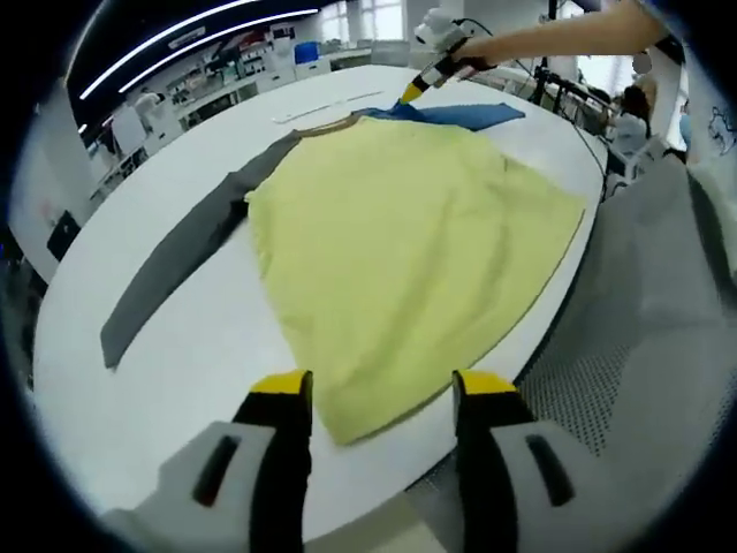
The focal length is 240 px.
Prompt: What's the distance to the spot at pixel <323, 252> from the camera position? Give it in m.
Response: 0.210 metres

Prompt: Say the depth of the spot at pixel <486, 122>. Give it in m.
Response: 0.390 metres

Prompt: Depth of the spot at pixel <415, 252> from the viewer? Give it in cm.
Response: 20.5 centimetres

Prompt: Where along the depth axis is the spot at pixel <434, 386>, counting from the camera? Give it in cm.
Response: 14.5 centimetres

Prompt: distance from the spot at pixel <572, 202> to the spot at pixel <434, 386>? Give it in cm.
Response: 30.3 centimetres

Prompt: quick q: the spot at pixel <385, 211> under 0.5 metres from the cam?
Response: yes

